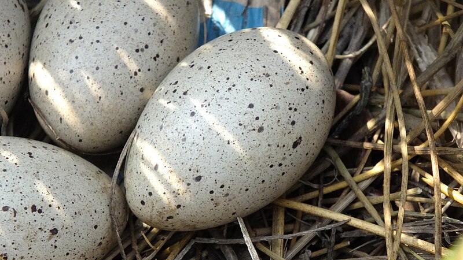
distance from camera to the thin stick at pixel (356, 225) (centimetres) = 16.1
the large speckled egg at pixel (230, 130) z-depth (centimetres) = 15.1
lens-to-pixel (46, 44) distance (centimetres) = 16.8
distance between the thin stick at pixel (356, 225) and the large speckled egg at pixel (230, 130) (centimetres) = 3.5
